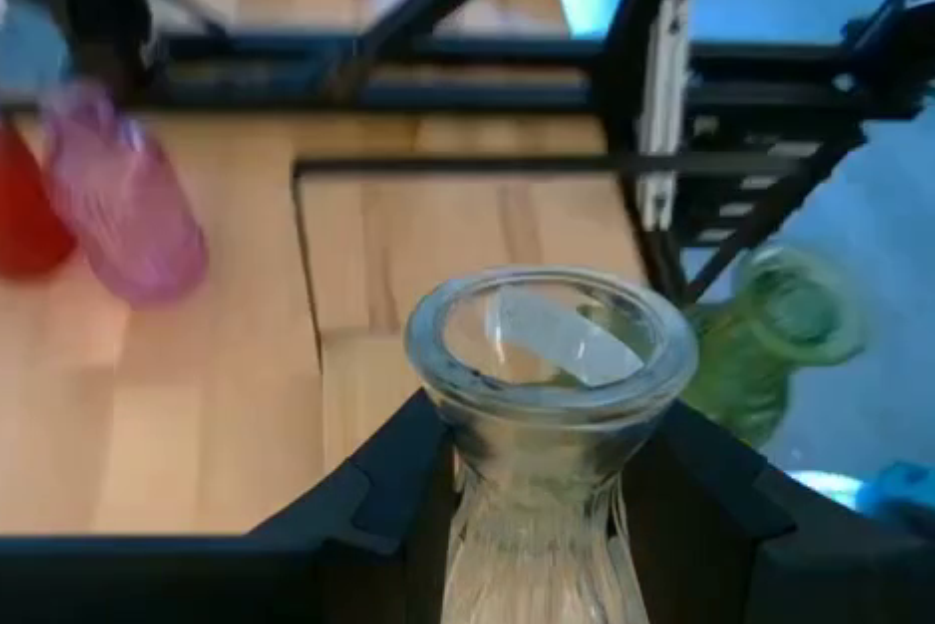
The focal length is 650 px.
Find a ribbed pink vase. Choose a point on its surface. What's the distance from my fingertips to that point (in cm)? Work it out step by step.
Where the fingertips would meet: at (529, 406), depth ≈ 11.0 cm
Ribbed pink vase: at (120, 204), depth ≈ 33.1 cm
Ahead = object depth - fingertip depth = 33.1 - 11.0 = 22.1 cm
Right of the fingertips ≈ -19.0 cm
Down from the fingertips ≈ -6.5 cm
Distance = sqrt(ahead^2 + right^2 + down^2) = sqrt(22.1^2 + (-19.0)^2 + (-6.5)^2) = 29.9 cm
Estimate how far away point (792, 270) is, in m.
0.23
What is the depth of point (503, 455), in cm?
8.4
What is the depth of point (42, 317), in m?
0.37
